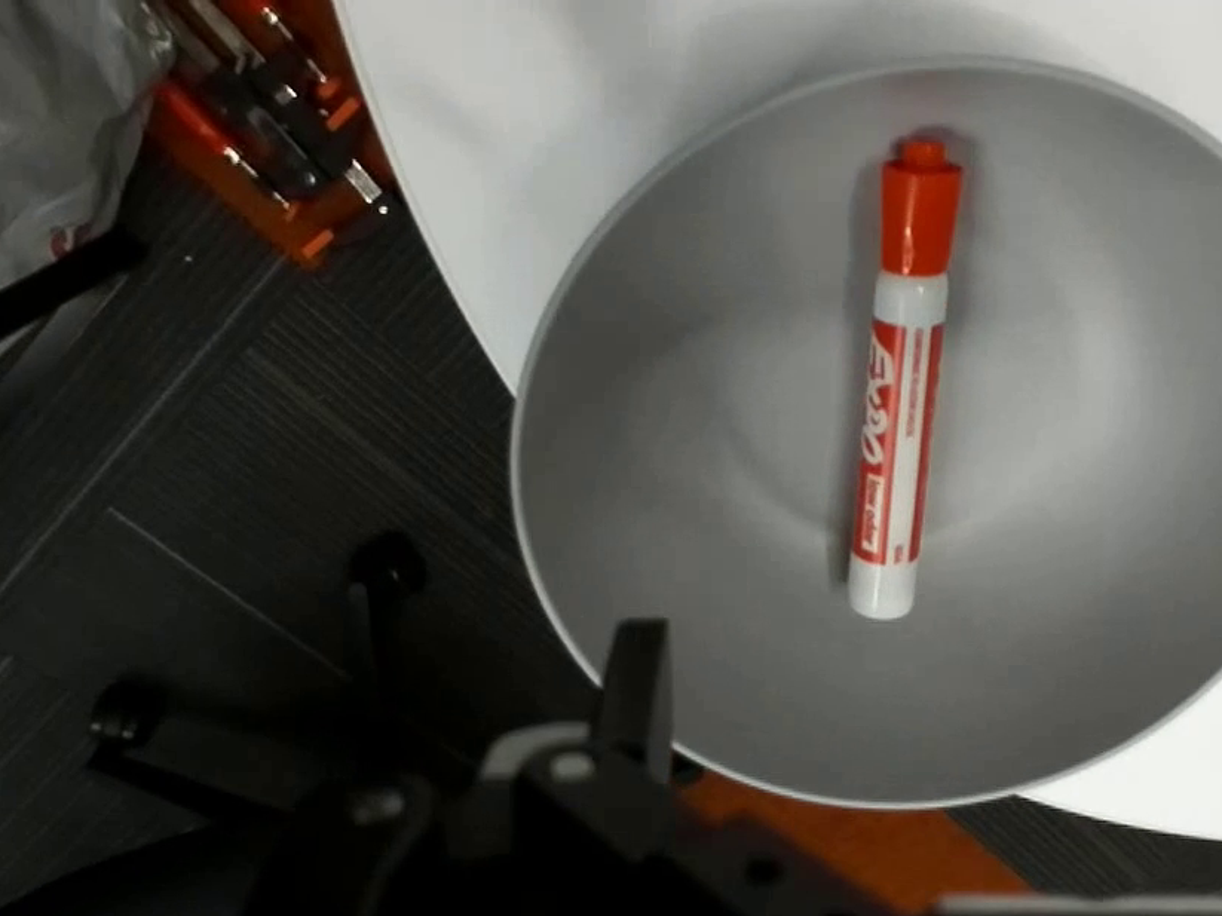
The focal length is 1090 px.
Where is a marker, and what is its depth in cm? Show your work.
Location: (900, 416)
Edge pixels: (867, 376), (938, 381)
Apparent size = sqrt((938 - 867)^2 + (381 - 376)^2) = 71 px
Real size: about 1.7 cm
Distance = focal length * real size / apparent size = 1090 * 1.7 / 71 = 26.1 cm
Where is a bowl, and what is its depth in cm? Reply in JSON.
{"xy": [1103, 475], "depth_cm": 28.6}
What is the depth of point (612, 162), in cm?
25.6
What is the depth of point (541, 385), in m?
0.210
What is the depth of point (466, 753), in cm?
127.0
